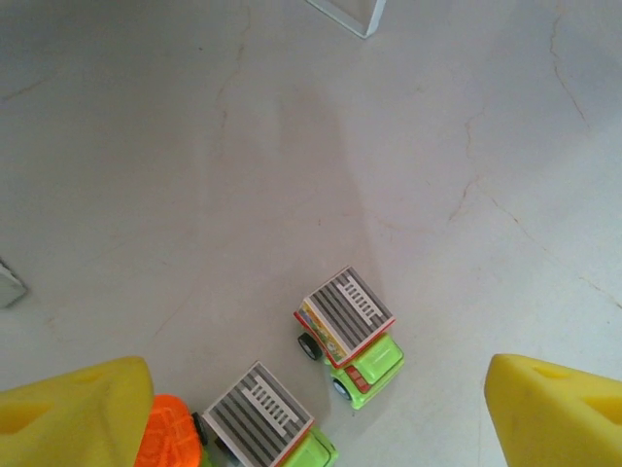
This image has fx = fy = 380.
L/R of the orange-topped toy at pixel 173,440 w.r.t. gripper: left
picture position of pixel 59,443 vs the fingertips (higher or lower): lower
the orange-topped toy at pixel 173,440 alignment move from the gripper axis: 4.6 cm to the left, 4.0 cm down
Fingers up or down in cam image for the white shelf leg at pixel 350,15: up
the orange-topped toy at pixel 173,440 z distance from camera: 12.1 cm
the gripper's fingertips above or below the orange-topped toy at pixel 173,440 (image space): above
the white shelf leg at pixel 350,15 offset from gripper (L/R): 2.7 cm to the right
